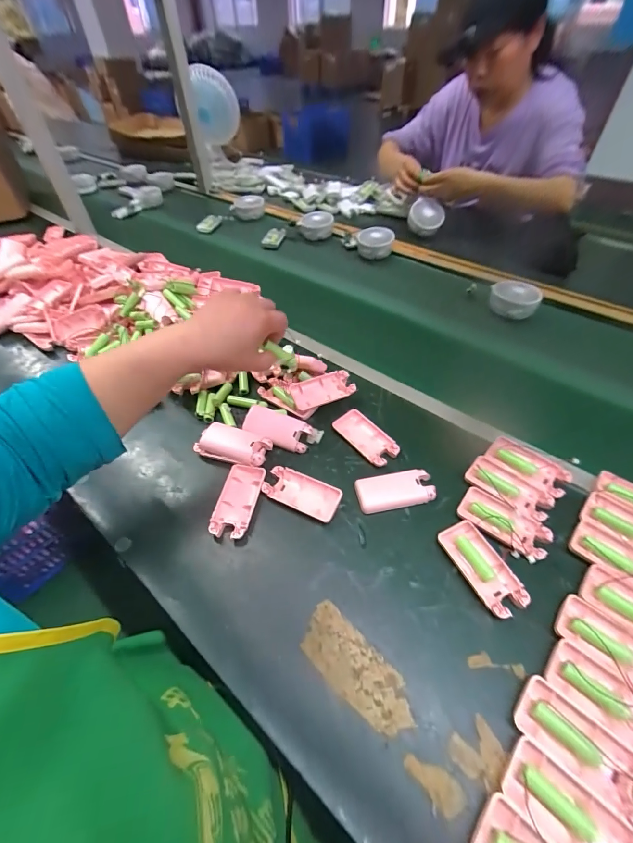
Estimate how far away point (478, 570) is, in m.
0.371
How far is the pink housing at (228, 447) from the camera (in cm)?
48.2
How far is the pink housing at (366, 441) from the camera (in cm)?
49.7
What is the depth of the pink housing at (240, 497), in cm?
44.2
